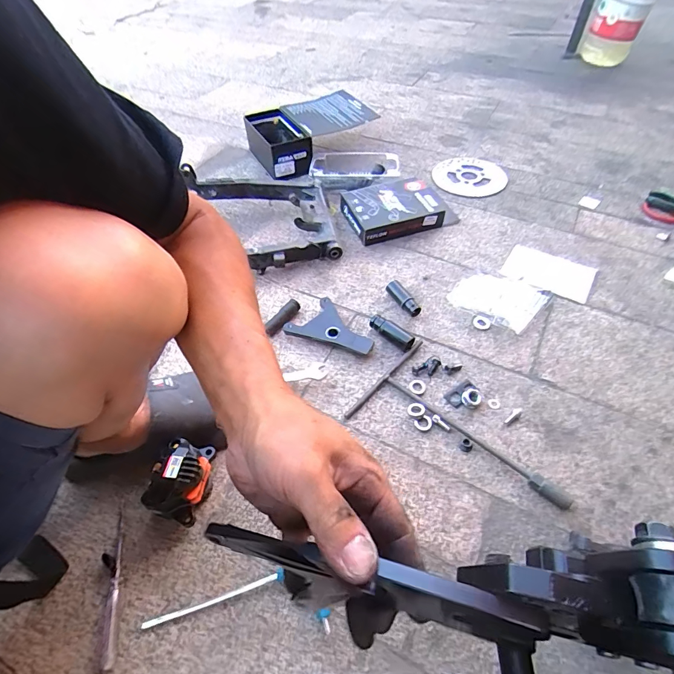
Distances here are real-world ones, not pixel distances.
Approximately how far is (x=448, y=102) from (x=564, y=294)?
2.639 ft

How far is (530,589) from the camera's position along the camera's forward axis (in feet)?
0.556

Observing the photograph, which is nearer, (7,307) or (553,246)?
(7,307)

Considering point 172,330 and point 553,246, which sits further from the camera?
point 553,246

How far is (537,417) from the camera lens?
0.560m

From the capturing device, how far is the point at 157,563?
45.7 cm

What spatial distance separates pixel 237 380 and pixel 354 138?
3.280ft

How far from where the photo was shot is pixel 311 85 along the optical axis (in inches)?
49.04

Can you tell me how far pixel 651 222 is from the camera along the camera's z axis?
2.694 ft

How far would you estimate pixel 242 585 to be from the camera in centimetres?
44.0

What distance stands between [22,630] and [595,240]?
41.61 inches

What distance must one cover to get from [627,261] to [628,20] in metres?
1.106

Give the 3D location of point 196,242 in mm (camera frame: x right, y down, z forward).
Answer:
(-108, -73, 304)

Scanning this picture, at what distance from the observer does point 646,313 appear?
67.1 centimetres

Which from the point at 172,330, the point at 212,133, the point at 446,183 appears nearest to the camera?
the point at 172,330

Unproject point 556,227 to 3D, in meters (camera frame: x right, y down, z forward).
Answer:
(0.455, -0.226, 0.817)

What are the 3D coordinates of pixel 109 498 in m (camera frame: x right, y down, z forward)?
(-0.291, 0.206, 0.505)

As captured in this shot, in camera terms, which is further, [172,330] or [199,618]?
[199,618]

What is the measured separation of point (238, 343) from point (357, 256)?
544 mm

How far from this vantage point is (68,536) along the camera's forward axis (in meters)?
0.477

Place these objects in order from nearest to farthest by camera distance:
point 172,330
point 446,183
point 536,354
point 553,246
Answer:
1. point 172,330
2. point 536,354
3. point 553,246
4. point 446,183

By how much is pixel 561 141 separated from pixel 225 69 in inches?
41.32

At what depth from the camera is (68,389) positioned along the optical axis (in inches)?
8.35
